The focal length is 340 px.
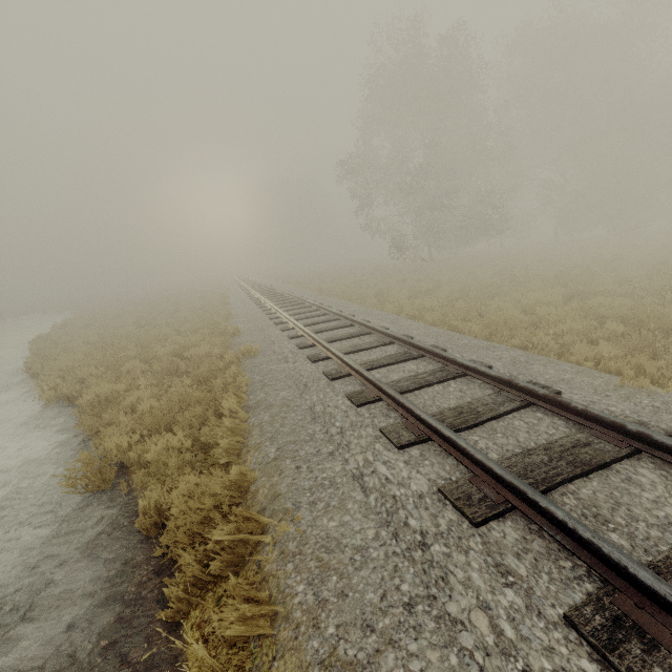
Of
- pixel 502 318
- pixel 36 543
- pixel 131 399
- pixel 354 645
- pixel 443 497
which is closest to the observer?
pixel 354 645

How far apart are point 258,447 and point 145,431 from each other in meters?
2.50

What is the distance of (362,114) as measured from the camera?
2938 centimetres

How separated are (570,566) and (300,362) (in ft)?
18.8

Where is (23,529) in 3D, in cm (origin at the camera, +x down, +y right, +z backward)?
(264, -425, -457)

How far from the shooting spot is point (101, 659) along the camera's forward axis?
282 centimetres

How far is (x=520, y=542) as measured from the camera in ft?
8.29

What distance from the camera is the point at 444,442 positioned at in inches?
146

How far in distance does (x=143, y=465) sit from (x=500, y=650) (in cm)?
521

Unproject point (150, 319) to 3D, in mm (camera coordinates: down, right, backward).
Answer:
(-930, -10592, -19203)

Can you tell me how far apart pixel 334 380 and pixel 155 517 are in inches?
129

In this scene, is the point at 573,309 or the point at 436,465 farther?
the point at 573,309

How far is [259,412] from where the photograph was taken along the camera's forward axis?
18.5 ft

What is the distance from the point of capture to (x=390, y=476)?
3475 mm

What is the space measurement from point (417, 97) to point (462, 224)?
9.67 metres

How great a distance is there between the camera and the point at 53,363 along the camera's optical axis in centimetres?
1183

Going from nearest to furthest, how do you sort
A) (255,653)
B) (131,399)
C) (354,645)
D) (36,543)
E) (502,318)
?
(354,645)
(255,653)
(36,543)
(131,399)
(502,318)

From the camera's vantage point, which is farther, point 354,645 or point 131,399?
point 131,399

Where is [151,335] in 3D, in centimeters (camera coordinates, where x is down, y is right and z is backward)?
(-2, -748, -1364)

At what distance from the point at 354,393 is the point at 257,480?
196 centimetres

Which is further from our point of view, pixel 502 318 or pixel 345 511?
pixel 502 318

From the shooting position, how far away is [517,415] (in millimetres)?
4207

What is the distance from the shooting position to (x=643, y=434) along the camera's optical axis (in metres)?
3.20
